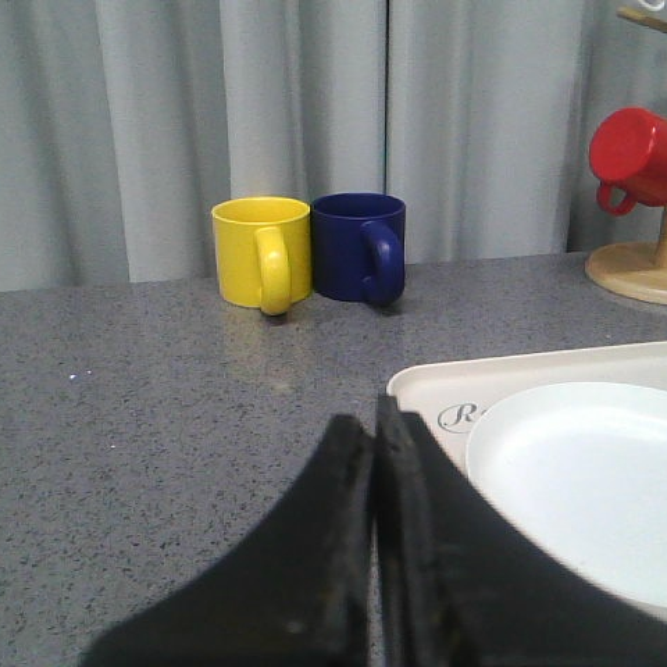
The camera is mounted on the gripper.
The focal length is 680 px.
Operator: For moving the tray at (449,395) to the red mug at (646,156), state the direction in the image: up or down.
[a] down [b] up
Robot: b
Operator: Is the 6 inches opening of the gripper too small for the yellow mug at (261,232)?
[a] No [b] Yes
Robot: a
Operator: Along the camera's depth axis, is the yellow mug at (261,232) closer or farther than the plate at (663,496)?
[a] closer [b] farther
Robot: b
